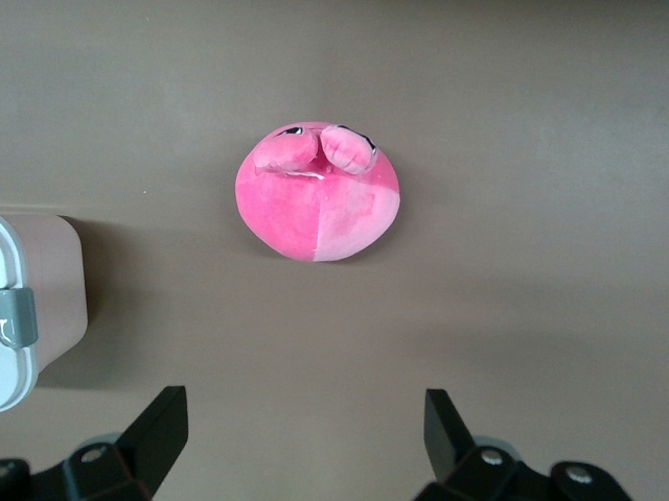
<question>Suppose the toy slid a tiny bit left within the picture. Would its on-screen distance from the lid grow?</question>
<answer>no</answer>
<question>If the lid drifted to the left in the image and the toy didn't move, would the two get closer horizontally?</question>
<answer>no</answer>
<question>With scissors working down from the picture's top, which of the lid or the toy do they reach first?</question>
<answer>the toy</answer>
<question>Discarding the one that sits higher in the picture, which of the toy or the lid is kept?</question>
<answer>the lid</answer>
